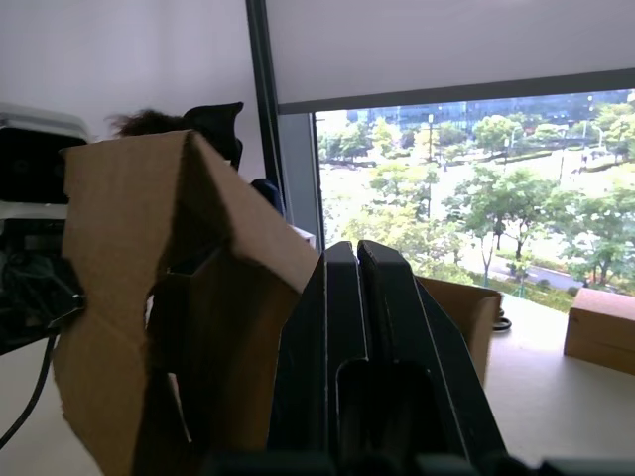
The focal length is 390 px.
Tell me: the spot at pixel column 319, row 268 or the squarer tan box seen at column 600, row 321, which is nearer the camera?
spot at pixel column 319, row 268
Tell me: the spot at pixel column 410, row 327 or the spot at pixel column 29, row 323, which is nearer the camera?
spot at pixel column 410, row 327
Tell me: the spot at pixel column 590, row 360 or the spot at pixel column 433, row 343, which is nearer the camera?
spot at pixel column 433, row 343
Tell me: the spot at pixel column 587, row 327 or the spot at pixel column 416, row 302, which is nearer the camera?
spot at pixel column 416, row 302
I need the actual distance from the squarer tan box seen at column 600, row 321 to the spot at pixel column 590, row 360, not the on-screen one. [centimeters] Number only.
5.2
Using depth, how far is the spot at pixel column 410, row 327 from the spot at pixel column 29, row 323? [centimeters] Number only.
17.2
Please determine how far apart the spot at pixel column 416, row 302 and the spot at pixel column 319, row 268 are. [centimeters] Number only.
2.0
